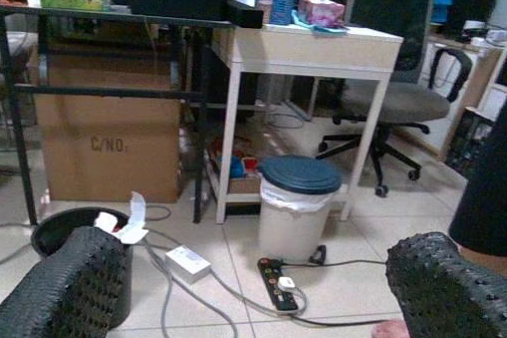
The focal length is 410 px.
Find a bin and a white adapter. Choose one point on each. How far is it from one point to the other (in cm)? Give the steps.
Bin: at (300, 185), depth ≈ 121.9 cm
White adapter: at (186, 263), depth ≈ 128.2 cm
Offset across the image ≈ 42.5 cm
Depth offset = 128.2 - 121.9 = 6.3 cm
Total distance = √(offset across the image² + depth offset²) = √(42.5² + 6.3²) = 43.0 cm
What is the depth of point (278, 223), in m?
1.30
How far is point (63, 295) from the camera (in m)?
0.07
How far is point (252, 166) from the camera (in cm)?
160.5
